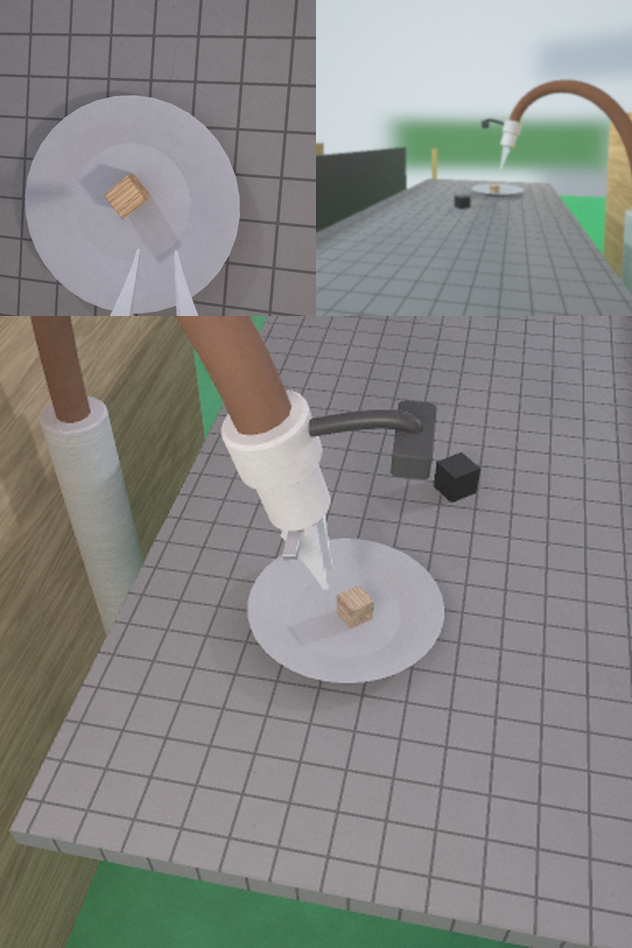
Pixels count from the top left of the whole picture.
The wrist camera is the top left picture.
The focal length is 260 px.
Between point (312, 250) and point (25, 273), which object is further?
point (25, 273)

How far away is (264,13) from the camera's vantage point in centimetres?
24.7

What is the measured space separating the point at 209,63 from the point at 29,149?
0.205 meters

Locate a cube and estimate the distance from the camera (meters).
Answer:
[127,195], 0.236 meters

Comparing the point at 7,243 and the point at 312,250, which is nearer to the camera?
the point at 312,250

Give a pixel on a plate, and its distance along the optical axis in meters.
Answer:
[158,227], 0.262 meters

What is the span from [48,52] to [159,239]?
22.3 cm

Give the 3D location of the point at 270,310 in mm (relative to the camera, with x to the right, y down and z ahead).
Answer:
(108, 146, 255)

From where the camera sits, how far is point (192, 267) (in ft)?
0.818

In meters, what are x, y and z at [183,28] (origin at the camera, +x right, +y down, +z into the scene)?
(0.025, -0.125, 0.256)

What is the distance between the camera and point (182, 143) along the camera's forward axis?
24.9cm

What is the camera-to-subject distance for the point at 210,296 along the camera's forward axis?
26.2 centimetres

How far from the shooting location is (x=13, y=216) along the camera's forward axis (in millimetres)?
286

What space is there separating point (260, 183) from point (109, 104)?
0.530 ft

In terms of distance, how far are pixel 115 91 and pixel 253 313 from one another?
0.843 ft

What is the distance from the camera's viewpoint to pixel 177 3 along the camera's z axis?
0.841ft

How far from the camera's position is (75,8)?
269mm

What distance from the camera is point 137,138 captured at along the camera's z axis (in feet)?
0.852
